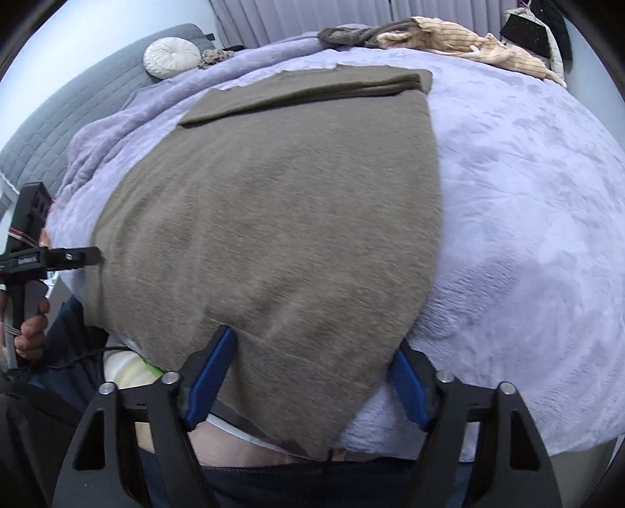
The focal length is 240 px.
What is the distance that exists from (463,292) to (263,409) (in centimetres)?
11.5

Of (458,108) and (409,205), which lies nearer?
(409,205)

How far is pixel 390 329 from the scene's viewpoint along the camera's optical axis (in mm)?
94

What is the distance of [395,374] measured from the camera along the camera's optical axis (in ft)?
0.29

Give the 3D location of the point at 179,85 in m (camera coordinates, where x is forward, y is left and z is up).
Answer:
(0.458, 0.355, 0.510)

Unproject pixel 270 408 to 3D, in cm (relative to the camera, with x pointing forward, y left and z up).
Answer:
(10.6, 1.8, -7.2)

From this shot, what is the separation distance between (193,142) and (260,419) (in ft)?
0.98

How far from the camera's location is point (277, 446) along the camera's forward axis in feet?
0.42

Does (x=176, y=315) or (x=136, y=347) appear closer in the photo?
(x=176, y=315)

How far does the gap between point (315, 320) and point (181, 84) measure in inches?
28.91

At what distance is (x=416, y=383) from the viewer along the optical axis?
0.230ft

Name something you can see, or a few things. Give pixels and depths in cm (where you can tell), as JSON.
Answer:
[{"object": "sweater", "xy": [273, 218], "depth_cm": 14.4}, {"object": "round white cushion", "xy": [171, 58]}, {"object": "grey headboard", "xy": [47, 129]}]

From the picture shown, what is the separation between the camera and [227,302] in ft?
0.40

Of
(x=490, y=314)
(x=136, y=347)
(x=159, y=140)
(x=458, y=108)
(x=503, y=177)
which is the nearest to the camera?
(x=490, y=314)

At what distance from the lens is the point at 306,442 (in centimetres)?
9.7

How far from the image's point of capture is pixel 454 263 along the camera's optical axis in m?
0.10

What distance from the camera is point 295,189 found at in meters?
0.15

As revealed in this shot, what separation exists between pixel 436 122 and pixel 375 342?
0.20 meters
